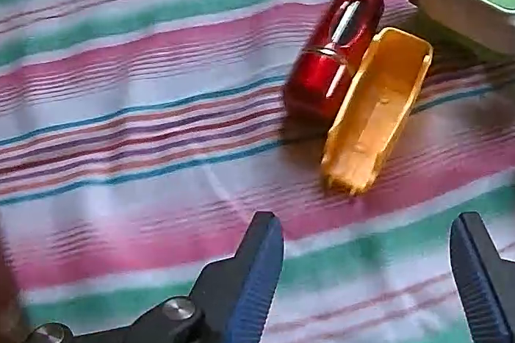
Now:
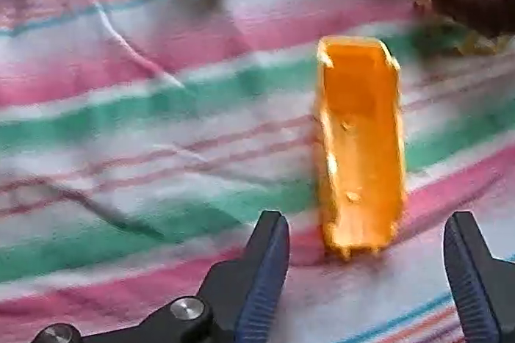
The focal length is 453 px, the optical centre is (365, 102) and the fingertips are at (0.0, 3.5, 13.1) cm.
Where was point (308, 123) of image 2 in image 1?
[426, 288]
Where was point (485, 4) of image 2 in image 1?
out of view
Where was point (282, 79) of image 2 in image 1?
[401, 245]
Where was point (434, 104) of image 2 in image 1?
out of view
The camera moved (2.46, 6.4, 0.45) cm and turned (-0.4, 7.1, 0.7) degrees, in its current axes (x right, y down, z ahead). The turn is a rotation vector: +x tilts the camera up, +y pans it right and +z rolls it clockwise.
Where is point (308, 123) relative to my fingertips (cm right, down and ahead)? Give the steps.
Same point in image 1: (426, 288)
Lens distortion: too large to triangulate
Depth ≈ 16.3 cm
Right of the camera = (x - centre x) × depth / focal length = (308 - 365) × 16.3 / 453 = -2.1 cm
Down from the camera = (y - centre y) × depth / focal length = (123 - 102) × 16.3 / 453 = 0.8 cm
Offset = (right, down, depth) - fingertips = (-2.1, 0.8, 16.3) - (0.0, 3.5, 13.1) = (-2.1, -2.7, 3.2) cm
Between the fingers? no
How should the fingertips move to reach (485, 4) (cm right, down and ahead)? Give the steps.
Same point in image 1: out of view, so can't triangulate
Depth ≈ 17.2 cm
Right of the camera ≈ 4.7 cm
Down from the camera ≈ -3.9 cm
Offset = (right, down, depth) - fingertips = (4.7, -3.9, 17.2) - (0.0, 3.5, 13.1) = (4.7, -7.4, 4.1) cm
Between the fingers? no
